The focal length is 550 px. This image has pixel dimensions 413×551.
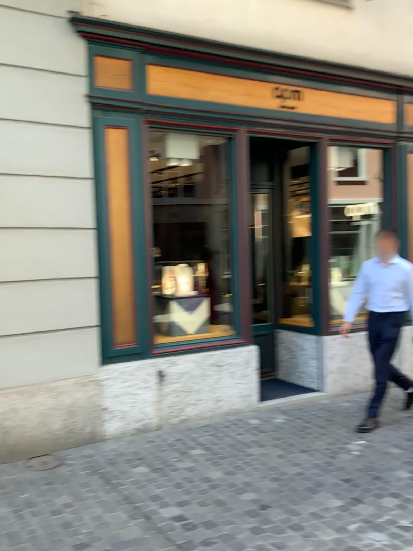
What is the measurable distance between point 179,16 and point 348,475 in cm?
403

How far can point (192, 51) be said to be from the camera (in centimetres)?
482

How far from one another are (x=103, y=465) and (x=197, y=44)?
11.8 feet

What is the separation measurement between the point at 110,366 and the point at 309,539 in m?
2.21

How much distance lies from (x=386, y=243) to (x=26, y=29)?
11.4 feet

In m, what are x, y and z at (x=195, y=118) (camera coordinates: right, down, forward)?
(-0.11, -1.42, 4.94)

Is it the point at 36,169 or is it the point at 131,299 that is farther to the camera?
the point at 131,299

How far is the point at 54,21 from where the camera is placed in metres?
4.26

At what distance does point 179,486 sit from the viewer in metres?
3.65

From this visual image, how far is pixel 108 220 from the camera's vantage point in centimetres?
456

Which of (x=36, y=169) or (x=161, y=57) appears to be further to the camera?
(x=161, y=57)

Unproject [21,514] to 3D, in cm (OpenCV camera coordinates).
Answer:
(-112, 144, 327)

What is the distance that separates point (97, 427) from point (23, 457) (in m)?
0.63

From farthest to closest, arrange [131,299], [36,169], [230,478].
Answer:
[131,299] > [36,169] > [230,478]

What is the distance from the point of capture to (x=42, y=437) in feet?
13.9

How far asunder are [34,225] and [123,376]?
4.80 feet

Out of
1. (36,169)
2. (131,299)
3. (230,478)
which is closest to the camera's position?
(230,478)

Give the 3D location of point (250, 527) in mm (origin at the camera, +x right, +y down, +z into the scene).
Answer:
(254, 1437, 3125)

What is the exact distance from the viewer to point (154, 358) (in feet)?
15.9

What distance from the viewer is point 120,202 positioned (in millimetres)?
4607

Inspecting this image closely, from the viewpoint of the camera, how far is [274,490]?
3.57m

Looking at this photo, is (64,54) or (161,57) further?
(161,57)

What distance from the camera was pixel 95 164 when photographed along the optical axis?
14.7 feet
